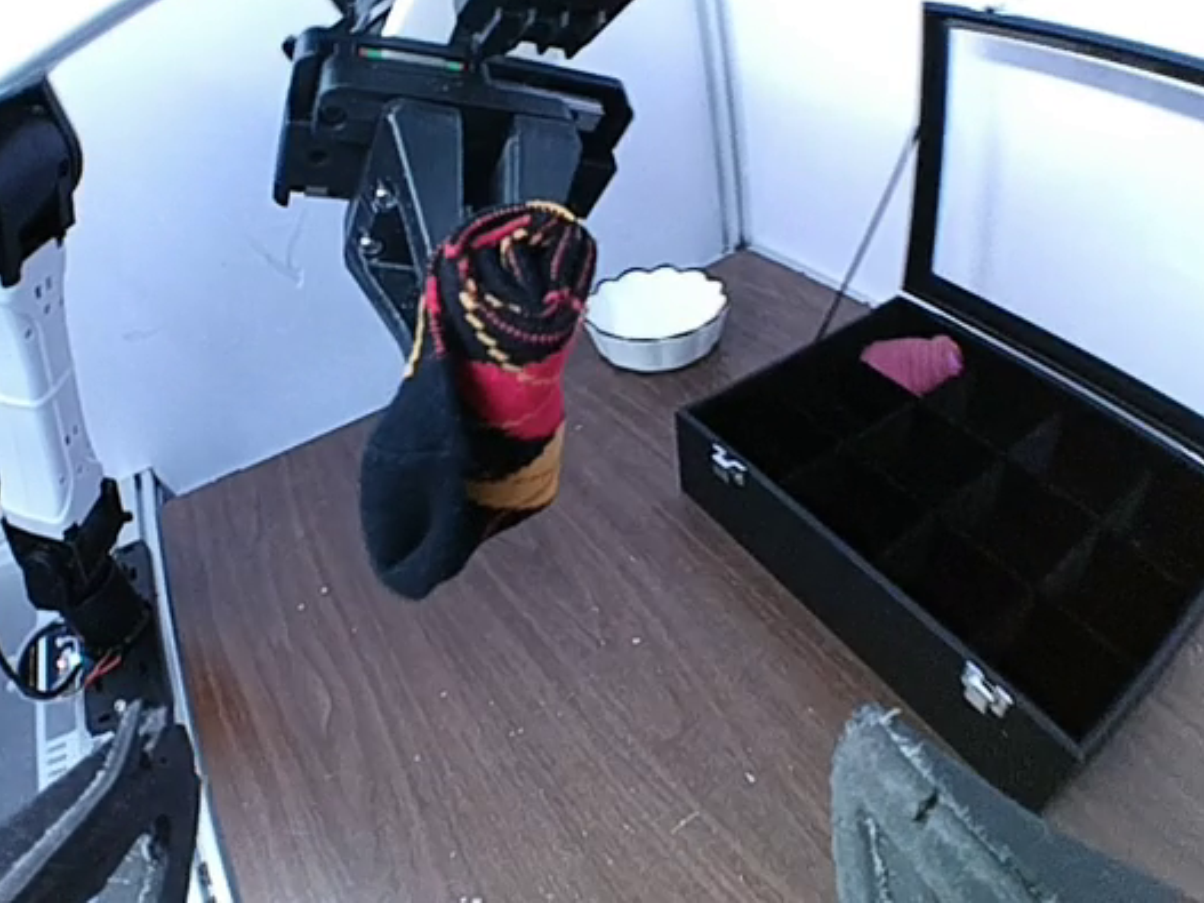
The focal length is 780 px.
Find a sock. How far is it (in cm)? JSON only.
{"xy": [464, 456], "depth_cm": 14.4}
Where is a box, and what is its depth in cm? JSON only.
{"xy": [1001, 536], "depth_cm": 40.8}
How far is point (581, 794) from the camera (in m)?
0.380
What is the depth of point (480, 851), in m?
0.360
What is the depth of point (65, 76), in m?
0.565
